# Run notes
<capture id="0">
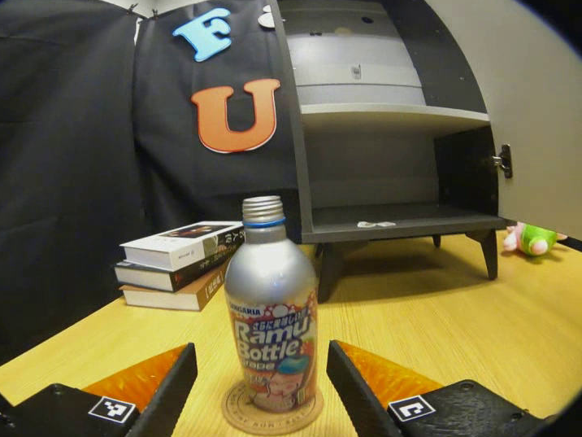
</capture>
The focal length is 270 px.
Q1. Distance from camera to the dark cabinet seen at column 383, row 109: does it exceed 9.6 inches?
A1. yes

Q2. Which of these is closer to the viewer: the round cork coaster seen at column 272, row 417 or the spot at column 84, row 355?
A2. the round cork coaster seen at column 272, row 417

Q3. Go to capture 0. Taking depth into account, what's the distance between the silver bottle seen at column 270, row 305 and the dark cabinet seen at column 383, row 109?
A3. 12.9 inches

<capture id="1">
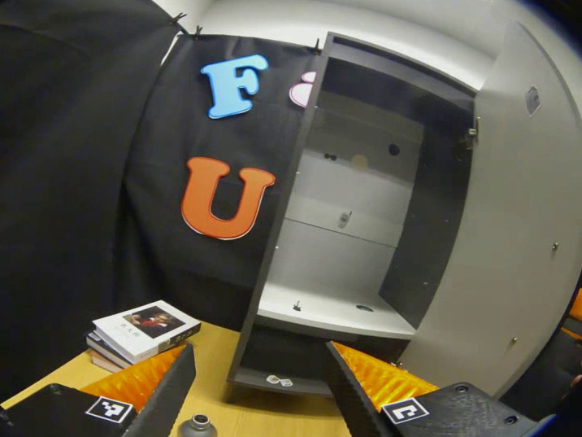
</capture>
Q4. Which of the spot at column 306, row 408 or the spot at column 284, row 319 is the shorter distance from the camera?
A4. the spot at column 284, row 319

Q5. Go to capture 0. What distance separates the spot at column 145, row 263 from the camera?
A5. 15.8 inches

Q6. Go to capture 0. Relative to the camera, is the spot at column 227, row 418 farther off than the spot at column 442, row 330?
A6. no

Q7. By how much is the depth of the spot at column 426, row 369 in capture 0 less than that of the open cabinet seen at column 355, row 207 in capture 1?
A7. 18.1 inches

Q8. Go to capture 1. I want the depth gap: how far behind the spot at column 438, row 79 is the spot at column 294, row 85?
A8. 17.9 inches

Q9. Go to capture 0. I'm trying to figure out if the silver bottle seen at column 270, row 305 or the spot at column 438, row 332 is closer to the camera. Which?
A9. the silver bottle seen at column 270, row 305

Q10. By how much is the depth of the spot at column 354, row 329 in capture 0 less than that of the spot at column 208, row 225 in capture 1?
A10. 20.5 inches

